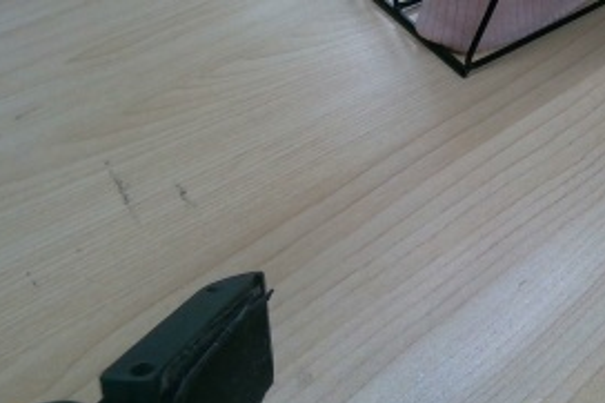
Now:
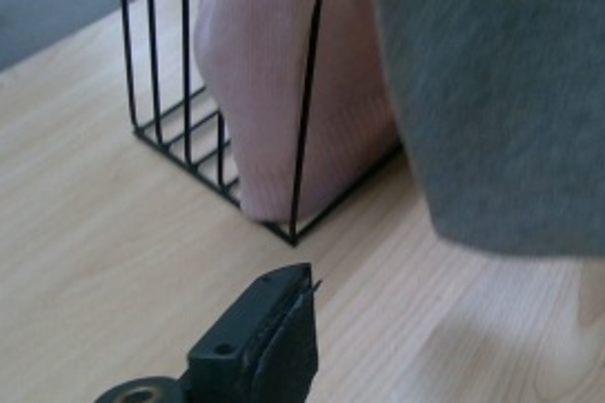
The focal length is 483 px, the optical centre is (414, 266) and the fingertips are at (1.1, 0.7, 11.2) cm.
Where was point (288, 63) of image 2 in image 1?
out of view
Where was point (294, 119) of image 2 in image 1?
out of view
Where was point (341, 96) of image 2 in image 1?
out of view
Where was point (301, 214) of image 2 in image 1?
[482, 47]
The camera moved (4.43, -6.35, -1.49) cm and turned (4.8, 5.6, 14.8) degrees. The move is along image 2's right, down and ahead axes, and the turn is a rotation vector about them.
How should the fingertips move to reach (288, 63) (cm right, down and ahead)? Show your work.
Same point in image 1: out of view, so can't triangulate
Depth by eye ≈ 19.9 cm
Right of the camera = (x - centre x) * depth / focal length = (288 - 414) * 19.9 / 483 = -5.2 cm
Down from the camera = (y - centre y) * depth / focal length = (63 - 266) * 19.9 / 483 = -8.4 cm
From the fingertips = (right, down, depth) - fingertips = (-5.2, -8.4, 19.9) - (1.1, 0.7, 11.2) = (-6.3, -9.1, 8.7) cm
Between the fingers? no
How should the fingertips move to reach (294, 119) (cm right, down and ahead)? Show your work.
Same point in image 1: out of view, so can't triangulate
Depth by eye ≈ 21.9 cm
Right of the camera = (x - centre x) * depth / focal length = (294 - 414) * 21.9 / 483 = -5.4 cm
Down from the camera = (y - centre y) * depth / focal length = (119 - 266) * 21.9 / 483 = -6.7 cm
From the fingertips = (right, down, depth) - fingertips = (-5.4, -6.7, 21.9) - (1.1, 0.7, 11.2) = (-6.5, -7.4, 10.7) cm
Between the fingers? no
